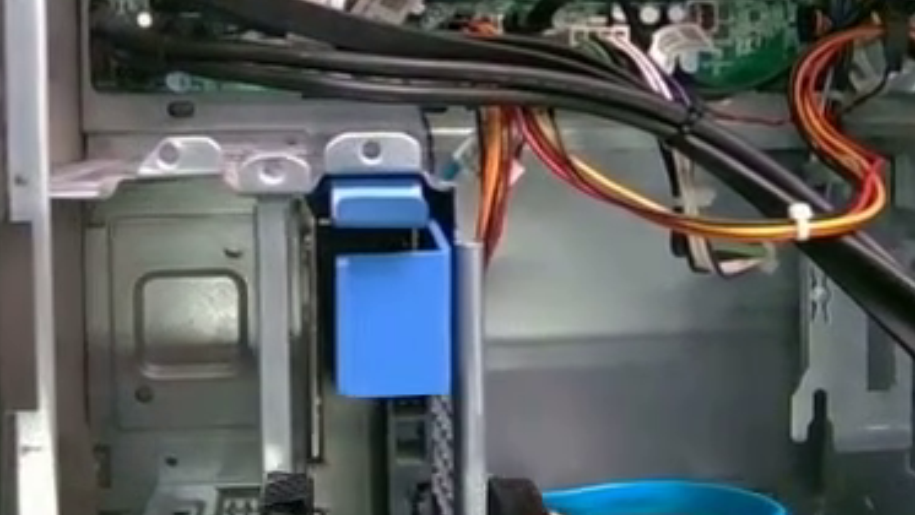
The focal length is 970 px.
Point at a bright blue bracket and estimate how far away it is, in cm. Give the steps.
Location: (391, 293)
Endpoints: (388, 177), (397, 395)
Size in the image = sqrt((397 - 388)^2 + (395 - 177)^2) = 218 px
True size: about 3.9 cm
Depth = focal length * true size / size in the image = 970 * 3.9 / 218 = 17.4 cm
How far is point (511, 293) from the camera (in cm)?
33.5
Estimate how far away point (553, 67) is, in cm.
25.8
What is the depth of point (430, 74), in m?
0.246
